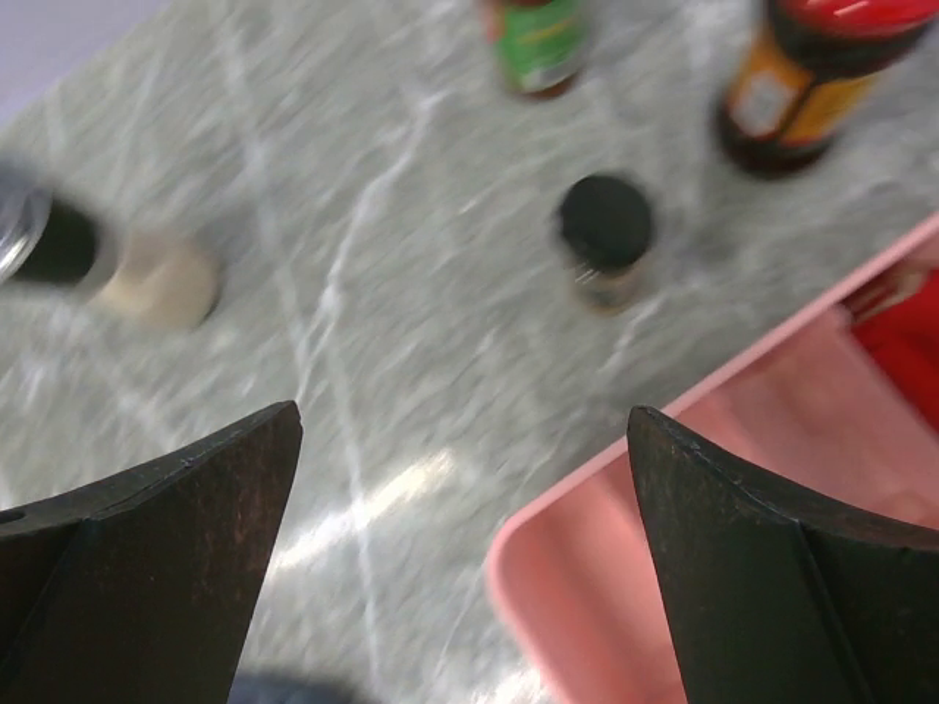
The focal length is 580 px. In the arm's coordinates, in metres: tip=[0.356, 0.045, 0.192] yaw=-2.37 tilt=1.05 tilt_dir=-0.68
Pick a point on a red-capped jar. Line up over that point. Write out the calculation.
Red-capped jar: pixel (819, 52)
Going straight down, the gripper lands at: (542, 431)
Offset right in the picture: about 0.120 m
Offset up in the picture: about 0.140 m
Picture right, in the arm's axes = (cos(yaw), sin(yaw)) = (cos(-2.37), sin(-2.37)) = (-0.717, -0.697)
Picture up, in the arm's axes = (-sin(yaw), cos(yaw)) = (0.697, -0.717)
Move = offset right * picture right + offset up * picture up = 0.120 * (-0.717, -0.697) + 0.140 * (0.697, -0.717) = (0.012, -0.184) m
Goal = tip + move = (0.356, 0.045) + (0.012, -0.184) = (0.368, -0.139) m
Distance to move = sqrt(0.012^2 + (-0.184)^2) = 0.184 m
Lined up before moving (within 0.02 m)? 0.184 >= 0.02, so no
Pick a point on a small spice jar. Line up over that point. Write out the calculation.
Small spice jar: pixel (605, 216)
Going straight down, the gripper lands at: (542, 431)
Offset right in the picture: about 0.038 m
Offset up in the picture: about 0.083 m
Picture right, in the arm's axes = (cos(yaw), sin(yaw)) = (cos(-2.37), sin(-2.37)) = (-0.717, -0.697)
Picture up, in the arm's axes = (-sin(yaw), cos(yaw)) = (0.697, -0.717)
Move = offset right * picture right + offset up * picture up = 0.038 * (-0.717, -0.697) + 0.083 * (0.697, -0.717) = (0.031, -0.086) m
Goal = tip + move = (0.356, 0.045) + (0.031, -0.086) = (0.387, -0.041) m
Distance to move = sqrt(0.031^2 + (-0.086)^2) = 0.091 m
Lined up before moving (within 0.02 m)? 0.091 >= 0.02, so no
